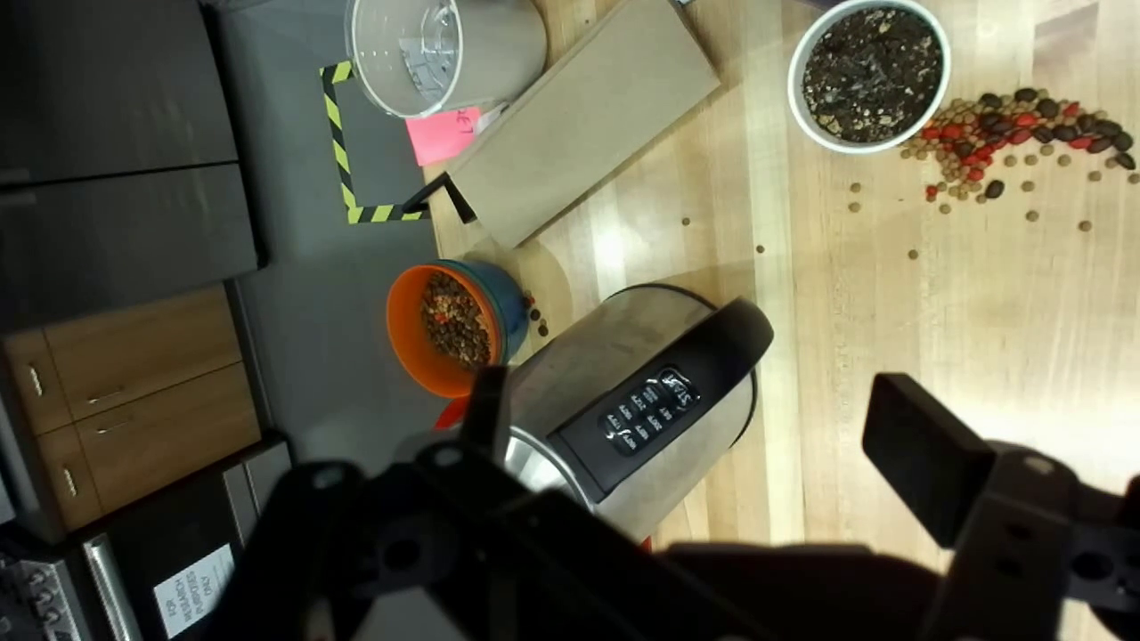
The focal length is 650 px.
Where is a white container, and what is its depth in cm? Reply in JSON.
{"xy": [429, 63], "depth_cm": 48.1}
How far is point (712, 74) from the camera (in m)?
0.421
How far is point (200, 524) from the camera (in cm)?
219.4
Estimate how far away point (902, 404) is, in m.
0.144
